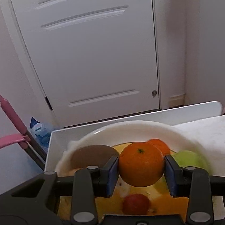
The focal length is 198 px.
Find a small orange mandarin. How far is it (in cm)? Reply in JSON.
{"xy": [141, 164], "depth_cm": 13.2}
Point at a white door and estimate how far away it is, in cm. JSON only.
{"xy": [89, 19], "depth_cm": 95.5}
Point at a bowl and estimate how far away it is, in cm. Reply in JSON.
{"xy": [134, 126], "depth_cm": 28.4}
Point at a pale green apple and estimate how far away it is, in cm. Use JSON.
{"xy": [188, 158], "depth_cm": 20.6}
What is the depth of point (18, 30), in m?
0.88
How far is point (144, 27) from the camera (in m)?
1.05
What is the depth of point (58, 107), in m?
1.29
